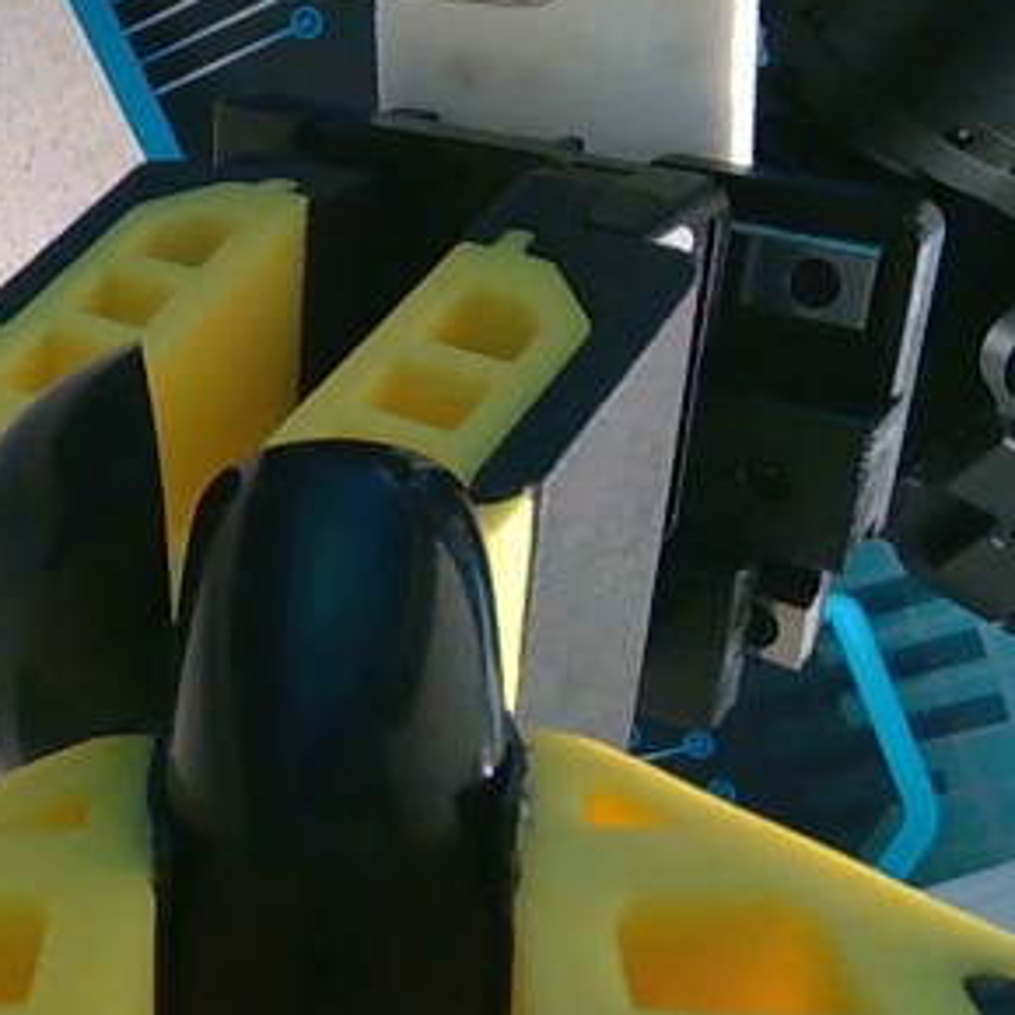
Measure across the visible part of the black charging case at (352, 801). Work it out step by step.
Physical size ≈ 2.1 cm
Edge pixels: (151, 787), (518, 813)
Apparent size = √((518 - 151)² + (813 - 787)²) = 368 px
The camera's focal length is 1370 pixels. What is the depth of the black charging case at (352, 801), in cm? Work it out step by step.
Distance from the camera = focal length · physical size / apparent size = 1370 · 2.1 / 368 = 7.8 cm
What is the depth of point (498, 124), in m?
0.186
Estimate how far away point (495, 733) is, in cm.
7.9
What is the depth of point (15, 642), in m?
0.110
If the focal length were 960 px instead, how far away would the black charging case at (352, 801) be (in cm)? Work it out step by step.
Distance from the camera = focal length · physical size / apparent size = 960 · 2.1 / 368 = 5.5 cm
